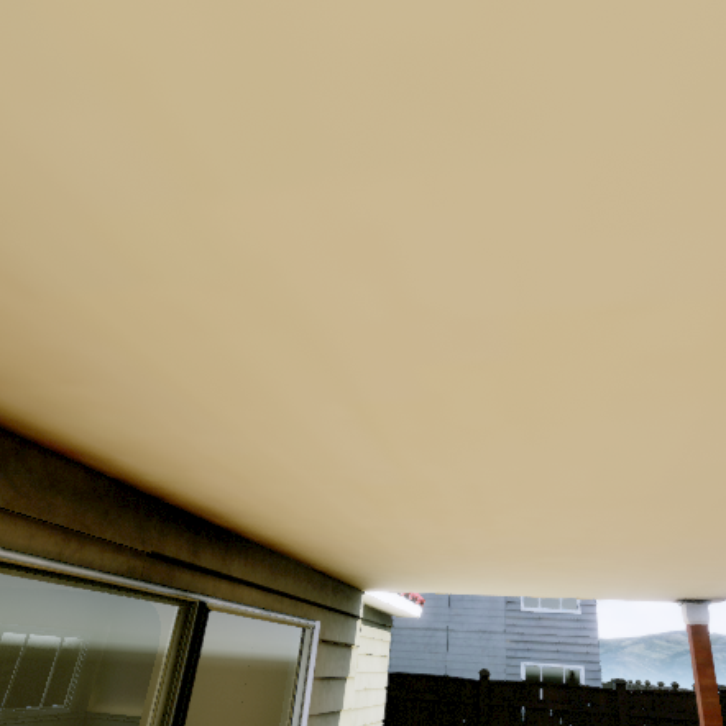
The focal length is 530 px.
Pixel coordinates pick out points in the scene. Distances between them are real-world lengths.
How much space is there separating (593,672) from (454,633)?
185 inches

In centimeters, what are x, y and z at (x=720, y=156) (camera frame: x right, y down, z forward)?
(47, -27, 67)

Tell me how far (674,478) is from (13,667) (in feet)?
36.9

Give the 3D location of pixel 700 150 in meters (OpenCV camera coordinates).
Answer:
(0.44, -0.27, 0.66)

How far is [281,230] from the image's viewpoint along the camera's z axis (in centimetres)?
90

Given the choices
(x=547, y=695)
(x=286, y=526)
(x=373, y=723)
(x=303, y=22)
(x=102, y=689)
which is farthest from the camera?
(x=547, y=695)

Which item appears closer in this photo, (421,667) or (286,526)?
(286,526)

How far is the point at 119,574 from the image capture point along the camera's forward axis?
220 cm

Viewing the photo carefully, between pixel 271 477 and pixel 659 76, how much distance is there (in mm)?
1751

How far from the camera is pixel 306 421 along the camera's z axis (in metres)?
1.54

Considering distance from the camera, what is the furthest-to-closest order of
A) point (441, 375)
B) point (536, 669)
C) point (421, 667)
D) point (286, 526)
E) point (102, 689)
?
point (421, 667)
point (536, 669)
point (102, 689)
point (286, 526)
point (441, 375)

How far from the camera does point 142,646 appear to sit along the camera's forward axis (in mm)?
10455

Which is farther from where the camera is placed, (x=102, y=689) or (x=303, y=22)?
(x=102, y=689)

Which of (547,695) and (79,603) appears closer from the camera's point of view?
(79,603)

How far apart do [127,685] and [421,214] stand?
12259mm

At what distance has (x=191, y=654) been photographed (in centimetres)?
254

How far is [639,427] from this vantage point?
133 centimetres

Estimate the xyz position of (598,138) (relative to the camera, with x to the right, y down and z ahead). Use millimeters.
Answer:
(303, -282, 677)

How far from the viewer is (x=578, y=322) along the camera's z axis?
99 cm

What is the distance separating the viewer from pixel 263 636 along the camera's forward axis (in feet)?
15.9

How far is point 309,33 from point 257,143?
0.17 m

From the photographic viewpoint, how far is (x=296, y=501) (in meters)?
2.29

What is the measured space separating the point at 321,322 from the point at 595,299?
21.0 inches
